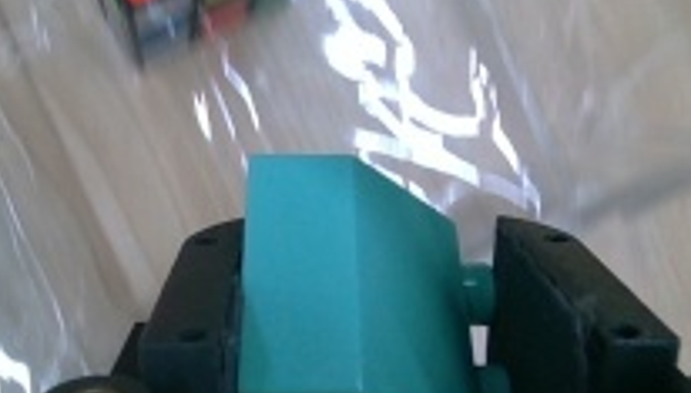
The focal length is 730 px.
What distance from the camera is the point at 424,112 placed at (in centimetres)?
24.1

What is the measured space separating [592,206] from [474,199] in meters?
0.04

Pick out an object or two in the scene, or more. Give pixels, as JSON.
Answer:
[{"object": "teal brick", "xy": [353, 314]}]

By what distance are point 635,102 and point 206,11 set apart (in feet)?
0.51

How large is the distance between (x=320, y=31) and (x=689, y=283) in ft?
0.52

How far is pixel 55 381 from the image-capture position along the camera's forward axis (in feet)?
0.67

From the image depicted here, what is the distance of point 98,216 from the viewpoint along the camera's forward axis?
21.1 cm

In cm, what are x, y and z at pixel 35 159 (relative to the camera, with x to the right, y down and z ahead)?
(-9.0, -1.1, 20.7)

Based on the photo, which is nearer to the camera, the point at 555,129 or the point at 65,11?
the point at 65,11

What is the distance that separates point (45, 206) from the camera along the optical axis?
20.7cm

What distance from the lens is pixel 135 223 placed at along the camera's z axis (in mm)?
214

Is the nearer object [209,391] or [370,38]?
[209,391]

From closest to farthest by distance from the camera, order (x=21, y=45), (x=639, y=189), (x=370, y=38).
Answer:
(x=21, y=45) < (x=370, y=38) < (x=639, y=189)

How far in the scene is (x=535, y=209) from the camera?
0.817 feet

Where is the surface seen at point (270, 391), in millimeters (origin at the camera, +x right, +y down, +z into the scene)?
(-8, 21, 77)

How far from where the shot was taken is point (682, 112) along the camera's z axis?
0.880 feet

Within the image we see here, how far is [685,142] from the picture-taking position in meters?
0.27

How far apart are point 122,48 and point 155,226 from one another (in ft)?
0.18
